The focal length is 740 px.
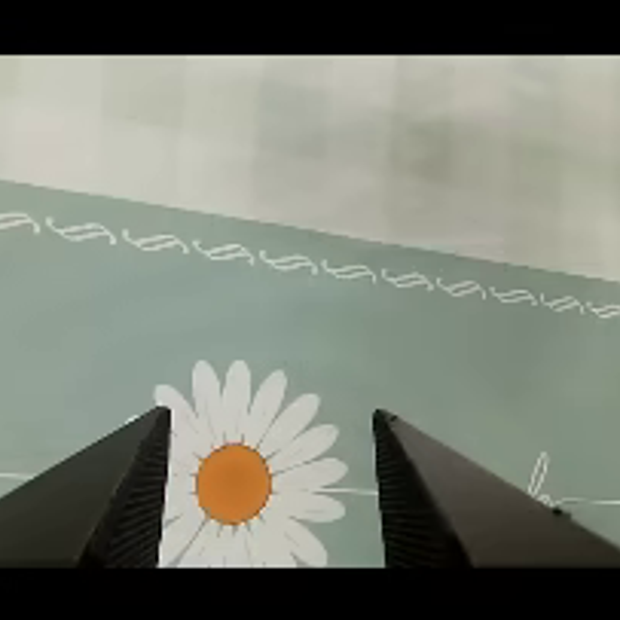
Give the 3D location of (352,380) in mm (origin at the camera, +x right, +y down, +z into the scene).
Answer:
(22, 37, 385)

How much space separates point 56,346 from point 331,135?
0.598 ft

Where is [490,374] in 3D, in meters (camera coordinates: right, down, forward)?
(0.102, 0.036, 0.418)

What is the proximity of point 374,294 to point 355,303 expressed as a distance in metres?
0.012

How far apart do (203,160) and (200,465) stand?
0.152 meters

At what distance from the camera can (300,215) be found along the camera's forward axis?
0.387 meters

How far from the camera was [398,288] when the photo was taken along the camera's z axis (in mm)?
403

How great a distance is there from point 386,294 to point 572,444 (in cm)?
14.6

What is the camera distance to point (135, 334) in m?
0.346

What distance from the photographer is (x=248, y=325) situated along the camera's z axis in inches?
14.47

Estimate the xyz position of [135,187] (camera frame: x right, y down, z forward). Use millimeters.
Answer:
(-85, -59, 355)

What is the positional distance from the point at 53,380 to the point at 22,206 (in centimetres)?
8.1

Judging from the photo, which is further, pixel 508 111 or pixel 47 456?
pixel 508 111

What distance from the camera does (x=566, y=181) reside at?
0.457 m

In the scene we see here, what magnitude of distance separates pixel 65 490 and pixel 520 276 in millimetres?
385

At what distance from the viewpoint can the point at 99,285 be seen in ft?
1.122

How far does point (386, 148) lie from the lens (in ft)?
1.351

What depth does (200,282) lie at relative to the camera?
0.361 metres

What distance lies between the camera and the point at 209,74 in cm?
37.7
